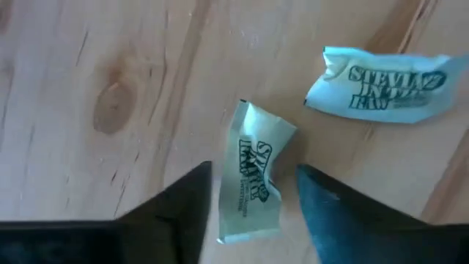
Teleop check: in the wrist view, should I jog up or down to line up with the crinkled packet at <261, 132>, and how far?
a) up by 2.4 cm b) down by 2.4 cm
a

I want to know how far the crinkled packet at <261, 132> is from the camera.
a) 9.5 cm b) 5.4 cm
a

